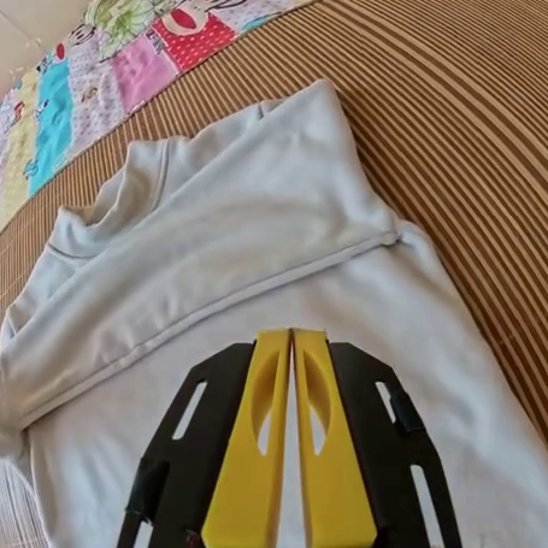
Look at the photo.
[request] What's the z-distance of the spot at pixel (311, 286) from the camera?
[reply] About 22.8 cm.
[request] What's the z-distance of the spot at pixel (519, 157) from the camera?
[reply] About 20.8 cm.
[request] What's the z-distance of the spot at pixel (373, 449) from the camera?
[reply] About 6.8 cm.
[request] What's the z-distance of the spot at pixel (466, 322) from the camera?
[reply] About 18.0 cm.
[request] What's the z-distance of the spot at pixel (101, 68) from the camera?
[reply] About 55.2 cm.
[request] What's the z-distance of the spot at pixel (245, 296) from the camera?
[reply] About 24.0 cm.
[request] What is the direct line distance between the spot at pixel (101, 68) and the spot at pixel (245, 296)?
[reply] About 60.7 cm.
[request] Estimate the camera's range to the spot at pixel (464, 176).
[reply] About 21.7 cm.
